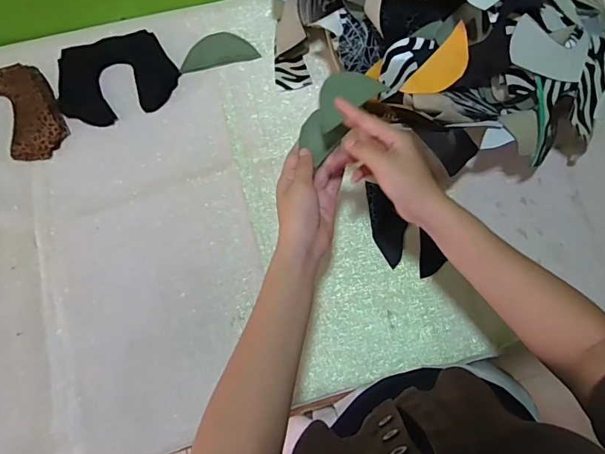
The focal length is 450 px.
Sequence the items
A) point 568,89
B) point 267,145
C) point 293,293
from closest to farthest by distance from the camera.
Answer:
1. point 293,293
2. point 568,89
3. point 267,145

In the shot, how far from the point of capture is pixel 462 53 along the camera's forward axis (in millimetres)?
491

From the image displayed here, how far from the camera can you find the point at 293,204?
0.448 meters

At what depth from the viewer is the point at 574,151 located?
0.574m

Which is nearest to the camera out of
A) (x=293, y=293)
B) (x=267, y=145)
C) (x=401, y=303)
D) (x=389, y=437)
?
(x=389, y=437)

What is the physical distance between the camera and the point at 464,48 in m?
0.489

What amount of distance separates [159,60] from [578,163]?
617 mm

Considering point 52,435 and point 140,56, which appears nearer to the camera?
point 52,435

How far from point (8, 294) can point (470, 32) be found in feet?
2.168

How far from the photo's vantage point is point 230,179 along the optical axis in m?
0.643

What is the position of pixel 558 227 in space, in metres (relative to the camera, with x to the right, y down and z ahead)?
(0.351, 0.000, 0.572)

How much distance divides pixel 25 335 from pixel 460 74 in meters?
0.623

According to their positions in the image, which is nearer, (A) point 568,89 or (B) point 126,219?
(A) point 568,89

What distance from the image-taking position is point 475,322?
570 mm

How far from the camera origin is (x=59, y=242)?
2.136 ft

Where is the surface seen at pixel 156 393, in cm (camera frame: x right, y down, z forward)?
(-17.0, 19.8, 59.4)

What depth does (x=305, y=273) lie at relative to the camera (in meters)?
0.445

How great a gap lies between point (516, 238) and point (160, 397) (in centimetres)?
49.5

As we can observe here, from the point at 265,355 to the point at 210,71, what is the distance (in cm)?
44.3

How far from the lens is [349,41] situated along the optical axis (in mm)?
550

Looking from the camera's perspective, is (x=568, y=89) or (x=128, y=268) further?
(x=128, y=268)

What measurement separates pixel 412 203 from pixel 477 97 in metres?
0.208

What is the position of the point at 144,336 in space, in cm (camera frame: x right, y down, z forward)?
(-19.0, 13.4, 61.5)
